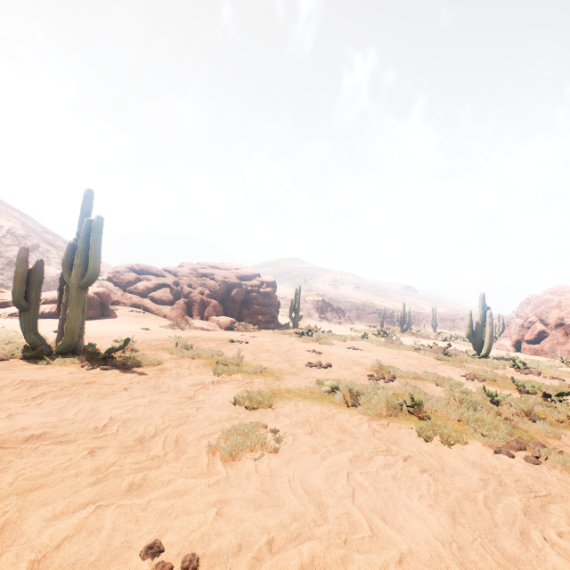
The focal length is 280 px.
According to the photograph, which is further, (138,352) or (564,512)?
(138,352)

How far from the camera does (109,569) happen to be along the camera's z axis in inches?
59.7

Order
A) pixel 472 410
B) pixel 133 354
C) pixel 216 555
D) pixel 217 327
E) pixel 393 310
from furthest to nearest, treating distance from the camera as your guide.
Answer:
1. pixel 393 310
2. pixel 217 327
3. pixel 133 354
4. pixel 472 410
5. pixel 216 555

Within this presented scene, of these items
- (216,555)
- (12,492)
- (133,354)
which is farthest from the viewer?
(133,354)

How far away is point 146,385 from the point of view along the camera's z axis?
15.5 feet

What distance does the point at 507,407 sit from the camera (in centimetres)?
511

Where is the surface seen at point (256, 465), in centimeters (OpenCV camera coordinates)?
(-26, 166, 262)

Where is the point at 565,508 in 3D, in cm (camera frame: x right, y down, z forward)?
(235, 187, 239)

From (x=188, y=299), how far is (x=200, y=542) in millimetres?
16686

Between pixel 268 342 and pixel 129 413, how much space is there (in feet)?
27.3

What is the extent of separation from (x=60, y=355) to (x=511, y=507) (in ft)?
23.3

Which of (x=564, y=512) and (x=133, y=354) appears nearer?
(x=564, y=512)

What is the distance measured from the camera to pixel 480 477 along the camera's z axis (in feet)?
9.09

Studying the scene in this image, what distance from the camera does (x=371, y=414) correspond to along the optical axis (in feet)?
14.1

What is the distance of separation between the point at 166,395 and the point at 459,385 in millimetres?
6222

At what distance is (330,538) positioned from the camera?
6.02 ft

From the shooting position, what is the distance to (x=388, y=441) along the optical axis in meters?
3.47

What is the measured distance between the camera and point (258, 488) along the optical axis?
2.30m

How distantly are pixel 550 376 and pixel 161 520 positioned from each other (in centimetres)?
1200

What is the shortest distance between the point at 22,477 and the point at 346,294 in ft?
229

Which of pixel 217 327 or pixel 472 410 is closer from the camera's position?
pixel 472 410

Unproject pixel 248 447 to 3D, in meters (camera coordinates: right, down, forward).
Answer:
(-0.37, 1.66, 2.91)

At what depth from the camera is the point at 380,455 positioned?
121 inches
